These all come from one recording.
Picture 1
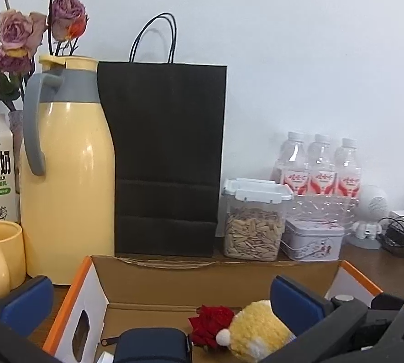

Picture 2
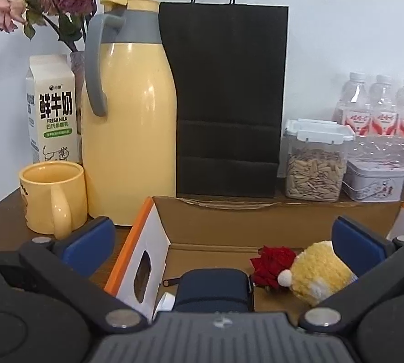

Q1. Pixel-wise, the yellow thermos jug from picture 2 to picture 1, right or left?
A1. left

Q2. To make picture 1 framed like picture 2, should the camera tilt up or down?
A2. down

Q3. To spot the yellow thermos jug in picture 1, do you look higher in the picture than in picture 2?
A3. no

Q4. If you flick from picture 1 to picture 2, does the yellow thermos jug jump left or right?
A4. right

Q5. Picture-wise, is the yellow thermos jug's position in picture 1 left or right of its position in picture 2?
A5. left

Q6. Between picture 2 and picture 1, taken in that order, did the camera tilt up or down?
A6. up

